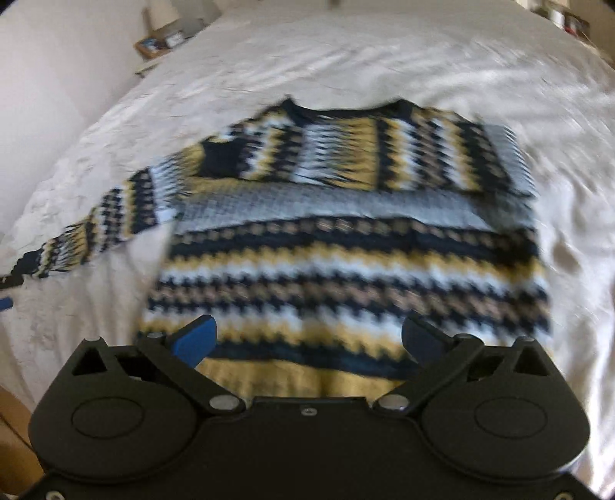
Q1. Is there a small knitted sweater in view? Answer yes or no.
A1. yes

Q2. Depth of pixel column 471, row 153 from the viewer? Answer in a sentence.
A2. Its depth is about 27.1 cm.

